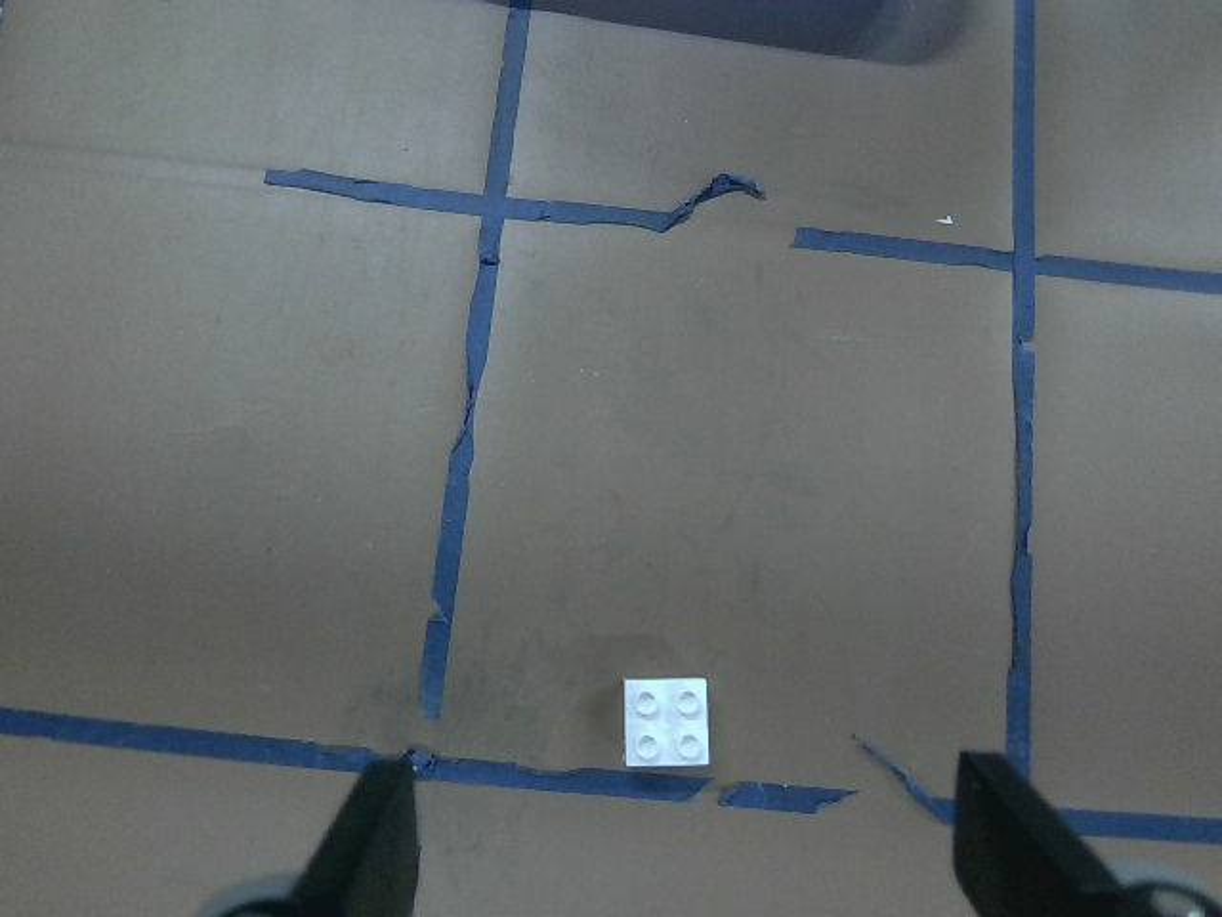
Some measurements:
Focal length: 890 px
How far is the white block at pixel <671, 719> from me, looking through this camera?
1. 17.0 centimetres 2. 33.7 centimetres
2
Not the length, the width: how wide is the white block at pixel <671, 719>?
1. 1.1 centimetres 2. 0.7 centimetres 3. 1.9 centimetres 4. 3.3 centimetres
4
